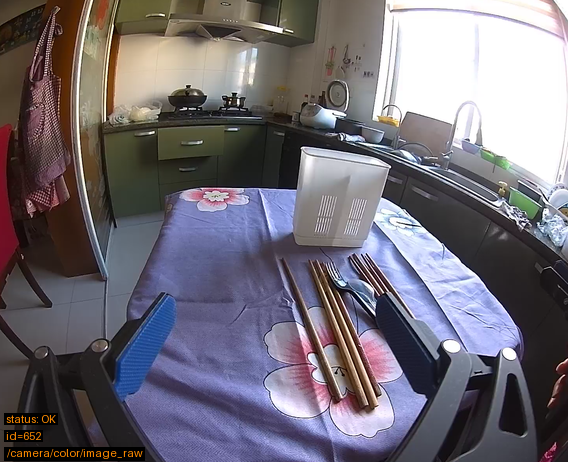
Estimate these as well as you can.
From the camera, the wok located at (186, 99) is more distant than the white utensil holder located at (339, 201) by 1159 mm.
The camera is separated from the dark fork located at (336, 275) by 354 mm.
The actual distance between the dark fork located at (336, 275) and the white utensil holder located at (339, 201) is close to 117 mm.
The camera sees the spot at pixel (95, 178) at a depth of 1113 mm.
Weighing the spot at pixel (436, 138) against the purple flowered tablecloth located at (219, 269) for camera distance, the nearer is the purple flowered tablecloth located at (219, 269).
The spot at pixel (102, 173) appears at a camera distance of 1309 mm.
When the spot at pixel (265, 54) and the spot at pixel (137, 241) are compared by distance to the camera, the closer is the spot at pixel (137, 241).
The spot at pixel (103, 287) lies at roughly 1073 mm from the camera.
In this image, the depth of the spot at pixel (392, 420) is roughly 161 mm.
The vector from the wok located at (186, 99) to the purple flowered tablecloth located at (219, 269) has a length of 1725 mm.
